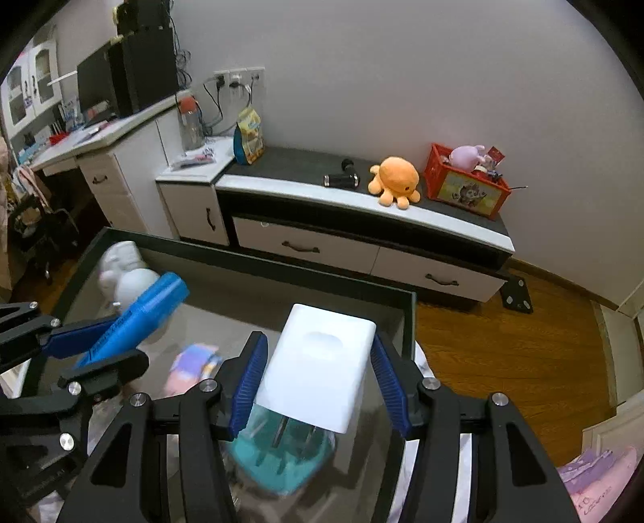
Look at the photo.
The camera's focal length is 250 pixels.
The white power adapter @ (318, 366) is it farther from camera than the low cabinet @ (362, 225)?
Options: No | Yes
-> No
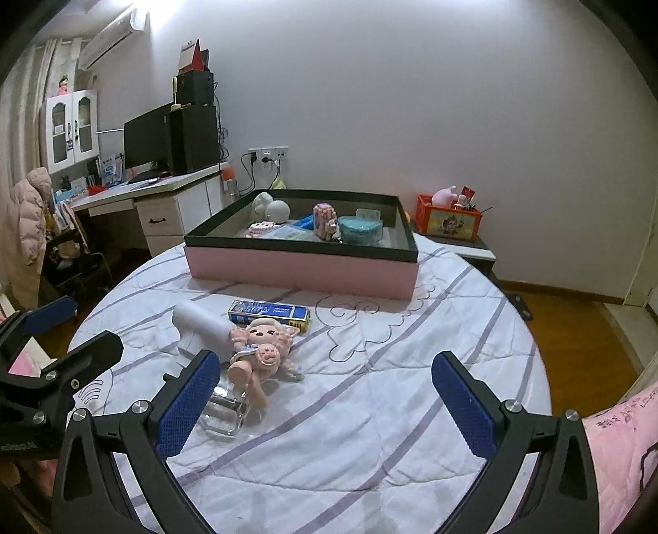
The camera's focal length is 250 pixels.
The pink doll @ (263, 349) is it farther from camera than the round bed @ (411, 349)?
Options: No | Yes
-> No
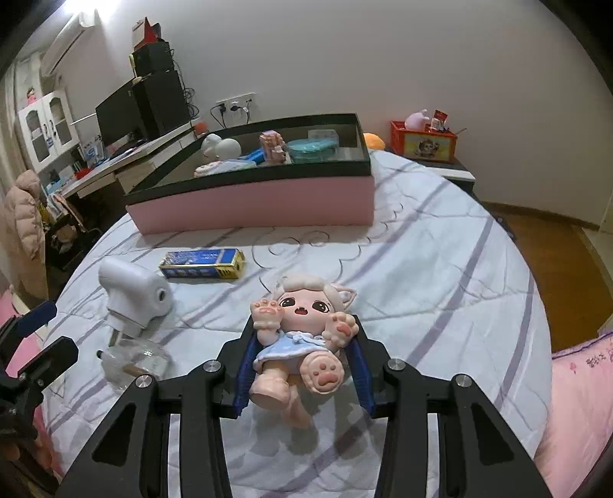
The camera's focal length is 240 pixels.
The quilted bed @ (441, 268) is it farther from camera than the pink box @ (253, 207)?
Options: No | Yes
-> No
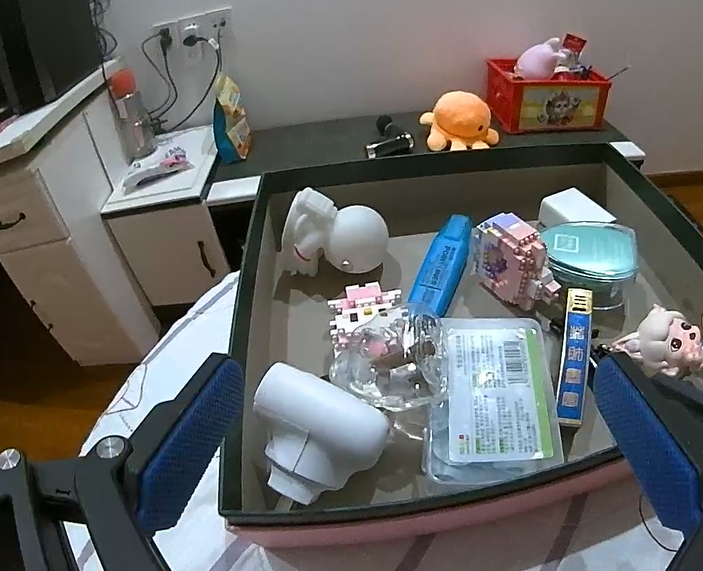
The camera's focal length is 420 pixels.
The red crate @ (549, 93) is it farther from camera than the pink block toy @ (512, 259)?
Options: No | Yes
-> Yes
